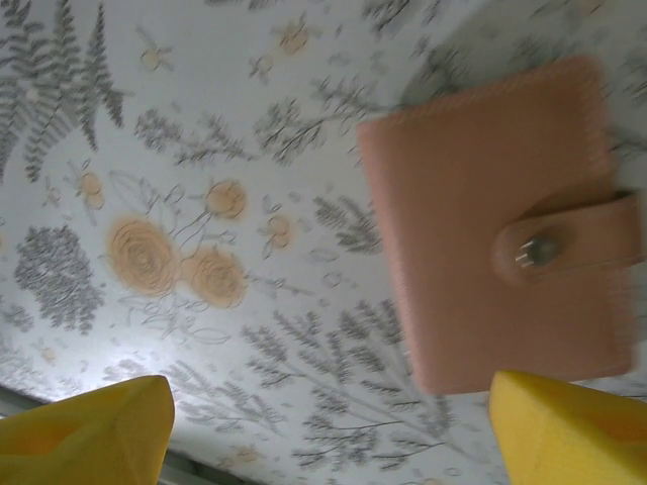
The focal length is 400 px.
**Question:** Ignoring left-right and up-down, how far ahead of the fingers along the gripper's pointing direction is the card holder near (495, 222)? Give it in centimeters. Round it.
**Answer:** 5 centimeters

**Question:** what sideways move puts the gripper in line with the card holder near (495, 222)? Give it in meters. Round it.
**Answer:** Right by 0.05 meters

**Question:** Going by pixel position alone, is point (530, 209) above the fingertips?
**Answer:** Yes

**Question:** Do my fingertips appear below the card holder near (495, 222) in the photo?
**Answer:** Yes

